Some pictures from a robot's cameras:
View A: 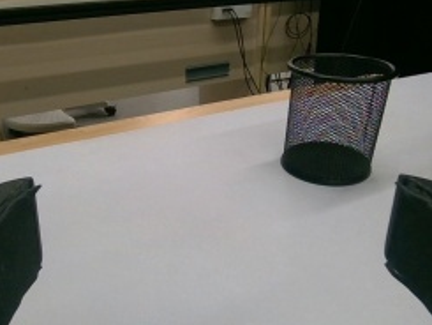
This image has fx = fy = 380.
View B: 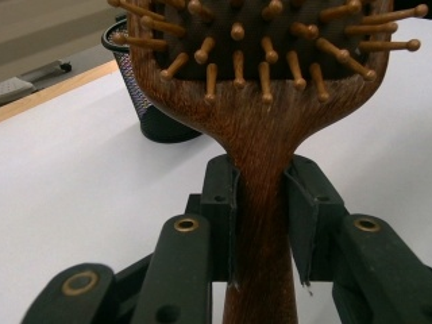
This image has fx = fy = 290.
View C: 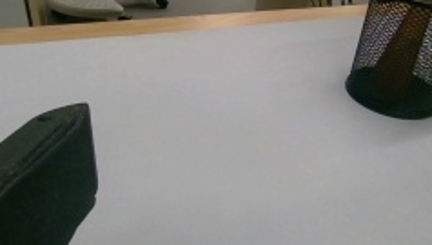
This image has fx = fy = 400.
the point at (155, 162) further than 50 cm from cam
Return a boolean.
false

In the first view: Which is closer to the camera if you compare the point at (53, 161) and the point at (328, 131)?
the point at (328, 131)

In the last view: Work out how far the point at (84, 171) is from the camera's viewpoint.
8.9 cm

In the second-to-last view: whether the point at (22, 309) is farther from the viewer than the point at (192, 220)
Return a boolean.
true

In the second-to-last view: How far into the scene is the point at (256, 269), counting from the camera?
8.4 cm

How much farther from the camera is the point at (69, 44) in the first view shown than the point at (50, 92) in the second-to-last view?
87.9 cm

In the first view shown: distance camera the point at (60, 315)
21.3 cm

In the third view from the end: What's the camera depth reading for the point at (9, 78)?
127.6 cm

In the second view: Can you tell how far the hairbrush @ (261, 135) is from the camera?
8.5 cm

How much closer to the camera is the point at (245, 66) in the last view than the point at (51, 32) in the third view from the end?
90.3 cm

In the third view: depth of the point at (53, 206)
7.7 cm

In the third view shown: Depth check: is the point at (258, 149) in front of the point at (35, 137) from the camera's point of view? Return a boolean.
false

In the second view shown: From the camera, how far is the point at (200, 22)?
8.1 cm

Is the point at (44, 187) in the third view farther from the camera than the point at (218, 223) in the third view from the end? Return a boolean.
false

